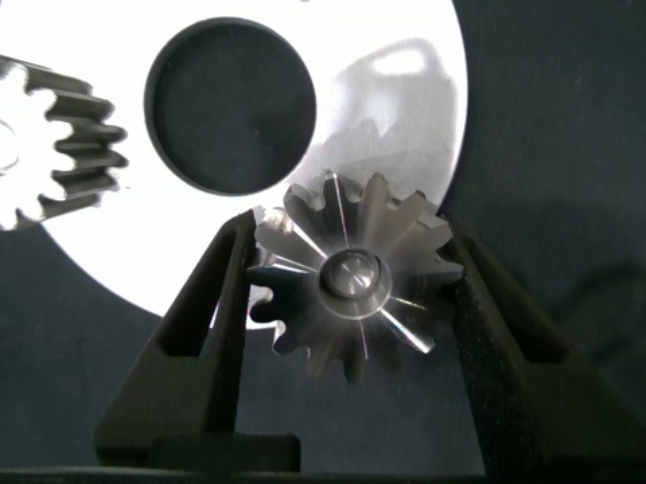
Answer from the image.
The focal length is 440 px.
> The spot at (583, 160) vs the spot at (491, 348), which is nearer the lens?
spot at (491, 348)
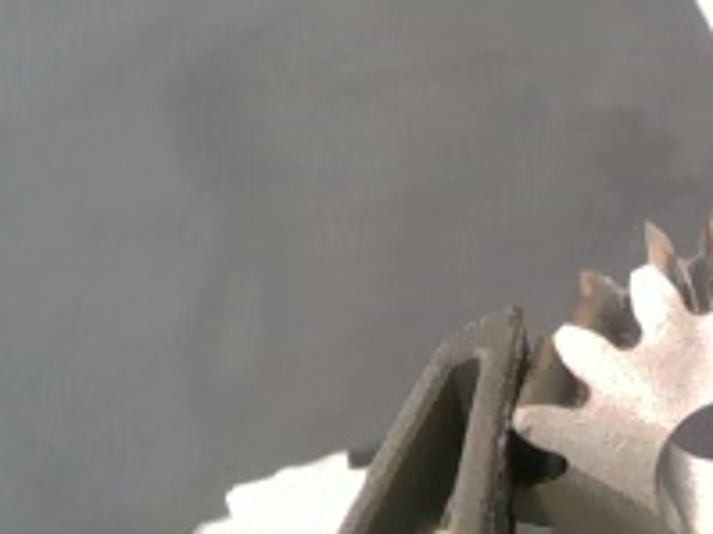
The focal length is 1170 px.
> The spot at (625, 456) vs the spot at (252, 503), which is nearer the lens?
spot at (625, 456)
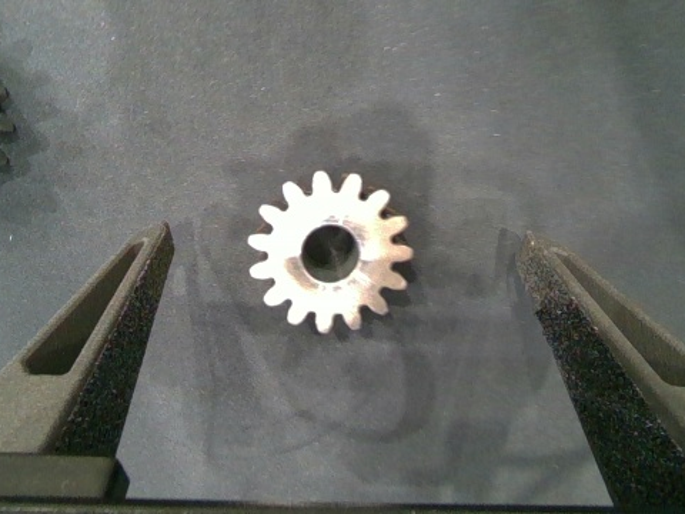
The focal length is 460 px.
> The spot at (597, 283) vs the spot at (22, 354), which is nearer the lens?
spot at (22, 354)
